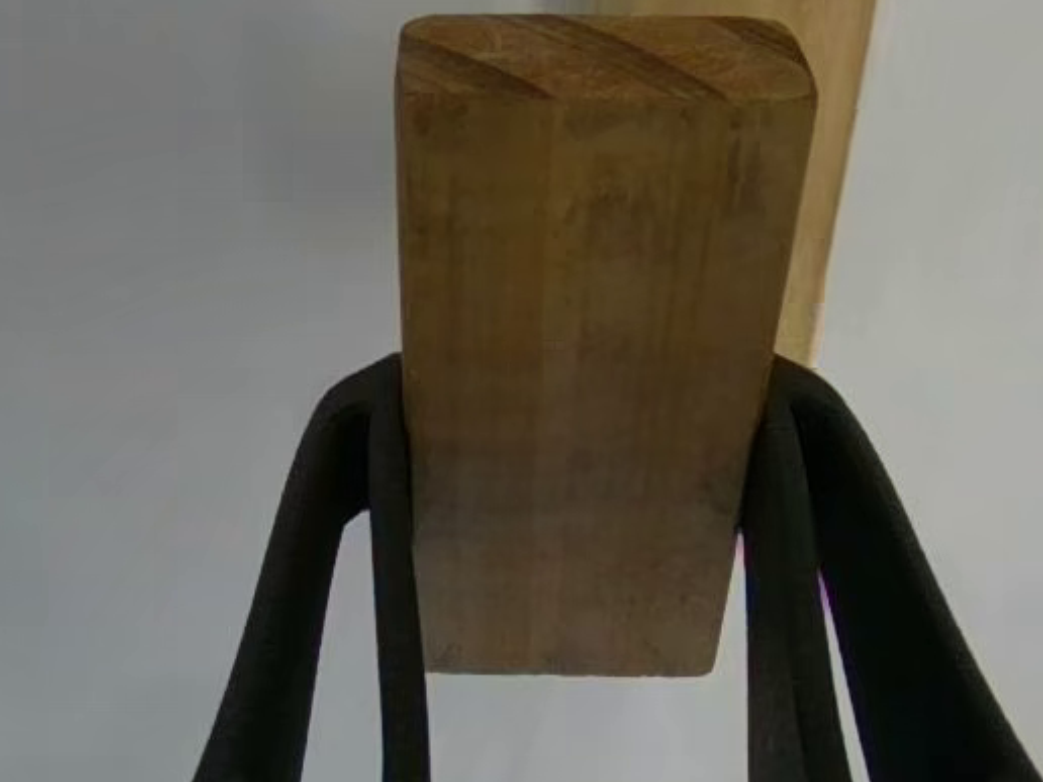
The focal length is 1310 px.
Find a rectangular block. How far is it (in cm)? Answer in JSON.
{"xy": [611, 512], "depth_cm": 13.4}
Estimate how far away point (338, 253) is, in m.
0.202
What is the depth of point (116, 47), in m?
0.185
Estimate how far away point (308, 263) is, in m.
0.202
